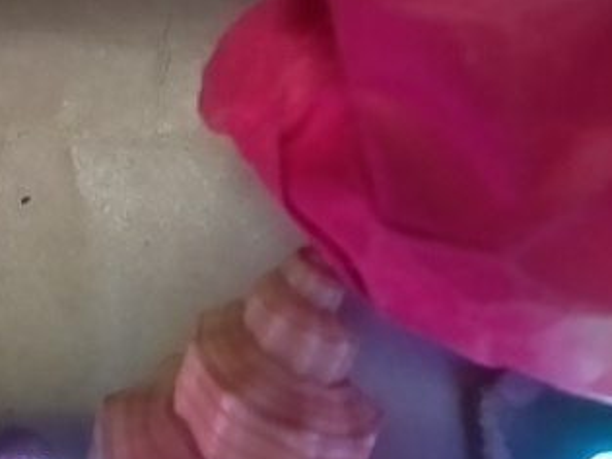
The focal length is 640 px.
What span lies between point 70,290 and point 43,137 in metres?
0.019

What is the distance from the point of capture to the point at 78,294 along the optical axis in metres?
0.078

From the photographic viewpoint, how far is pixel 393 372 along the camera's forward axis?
77 mm

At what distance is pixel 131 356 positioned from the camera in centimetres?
7.7

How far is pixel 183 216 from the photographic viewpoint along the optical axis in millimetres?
78

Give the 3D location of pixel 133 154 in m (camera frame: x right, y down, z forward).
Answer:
(-0.021, -0.009, 0.079)

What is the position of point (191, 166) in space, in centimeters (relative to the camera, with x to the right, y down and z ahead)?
(-1.4, -0.8, 7.9)

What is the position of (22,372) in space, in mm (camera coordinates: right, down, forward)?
(-35, 17, 77)

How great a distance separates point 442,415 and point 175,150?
1.80 inches

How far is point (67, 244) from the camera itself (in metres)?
0.078

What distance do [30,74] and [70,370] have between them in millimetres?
37

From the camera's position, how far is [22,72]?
0.256ft

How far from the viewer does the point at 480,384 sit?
78 mm

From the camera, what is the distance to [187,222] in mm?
78

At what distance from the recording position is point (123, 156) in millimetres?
78

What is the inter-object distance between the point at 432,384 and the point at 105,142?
0.050 m

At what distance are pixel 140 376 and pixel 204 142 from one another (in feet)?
0.097
